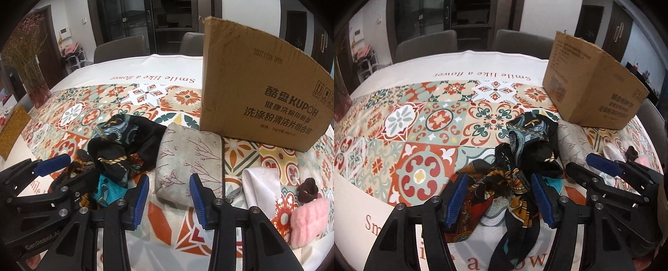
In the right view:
How far are the crumpled black patterned scarf at pixel (521,154) and point (394,176) from each other? Reply in plain English.
Answer:
The segment joining the crumpled black patterned scarf at pixel (521,154) and point (394,176) has a length of 0.170 m.
Could you estimate how far the crumpled black patterned scarf at pixel (521,154) is from the camera? Reply in plain English.
Answer:
The crumpled black patterned scarf at pixel (521,154) has a depth from the camera of 0.113 m.
Estimate the distance that separates point (476,68) and point (500,70). Reply in plain English.
Answer:
Taking depth into account, point (476,68) and point (500,70) are 0.069 m apart.
Depth of point (476,68) from the viewer? Reply in plain English.
Answer:
In this image, the depth of point (476,68) is roughly 0.328 m.
Point (500,70) or point (441,133): which one is farther away from the camera? Reply in plain English.
Answer:
Of point (500,70) and point (441,133), the camera is farther from point (500,70).
Please tell me the depth of point (397,128) as seen from the camera. Reply in plain English.
Answer:
Along the camera's viewing axis, point (397,128) is 0.177 m out.
Give me the range from the camera to point (394,176). Reply in plain English.
Answer:
From the look of it, point (394,176) is 0.129 m from the camera.
